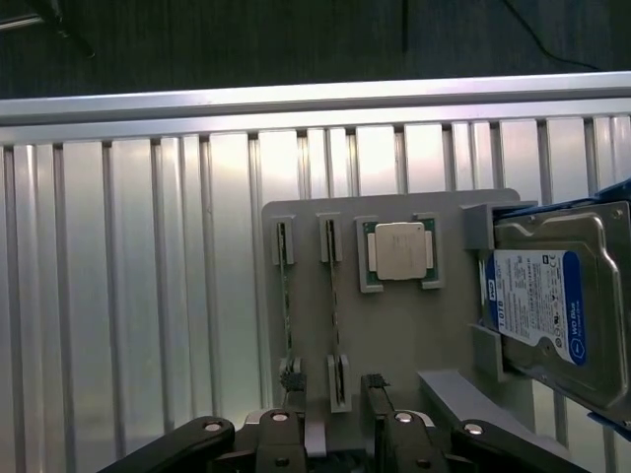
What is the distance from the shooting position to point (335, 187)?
317mm

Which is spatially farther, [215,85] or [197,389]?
[215,85]

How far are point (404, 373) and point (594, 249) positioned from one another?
172mm

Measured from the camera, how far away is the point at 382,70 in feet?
3.899

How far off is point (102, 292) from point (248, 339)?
0.409 ft

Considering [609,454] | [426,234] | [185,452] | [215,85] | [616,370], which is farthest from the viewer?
[215,85]

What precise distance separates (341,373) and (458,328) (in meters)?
0.100

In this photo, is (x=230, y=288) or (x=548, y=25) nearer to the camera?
(x=230, y=288)

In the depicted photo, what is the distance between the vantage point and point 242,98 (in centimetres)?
31.7

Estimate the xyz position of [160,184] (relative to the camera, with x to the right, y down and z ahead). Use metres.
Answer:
(-0.127, -0.046, 0.318)

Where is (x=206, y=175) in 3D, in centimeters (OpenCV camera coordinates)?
(-8.9, -5.3, 31.8)

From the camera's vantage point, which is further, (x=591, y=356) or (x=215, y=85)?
(x=215, y=85)

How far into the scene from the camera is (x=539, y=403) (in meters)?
0.315

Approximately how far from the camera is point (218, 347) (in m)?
0.312

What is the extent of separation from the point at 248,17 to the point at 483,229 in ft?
3.868

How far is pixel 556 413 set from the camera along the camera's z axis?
0.317 meters

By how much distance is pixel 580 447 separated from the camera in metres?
0.316

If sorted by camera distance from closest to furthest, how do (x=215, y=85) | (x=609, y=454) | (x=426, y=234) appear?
(x=426, y=234), (x=609, y=454), (x=215, y=85)

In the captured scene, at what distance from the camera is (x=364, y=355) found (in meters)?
0.305

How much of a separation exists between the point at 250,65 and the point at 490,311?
1.113 m

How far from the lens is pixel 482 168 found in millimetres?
320

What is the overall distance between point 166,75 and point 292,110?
1.025 m

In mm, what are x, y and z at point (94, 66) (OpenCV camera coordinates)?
(-671, -531, 1168)
